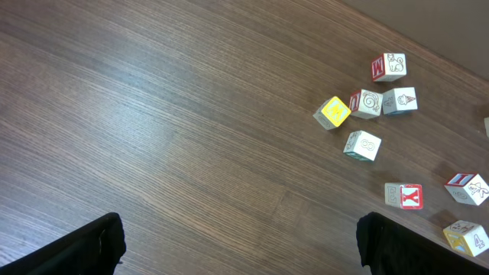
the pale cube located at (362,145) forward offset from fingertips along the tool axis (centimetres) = 20.6
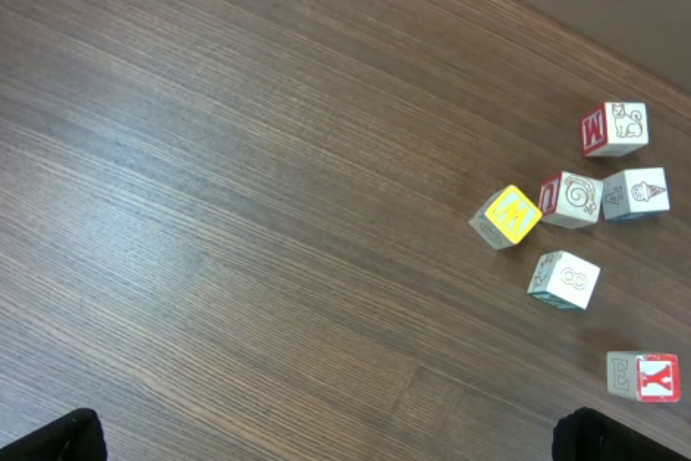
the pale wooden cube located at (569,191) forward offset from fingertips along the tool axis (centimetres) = 23.8
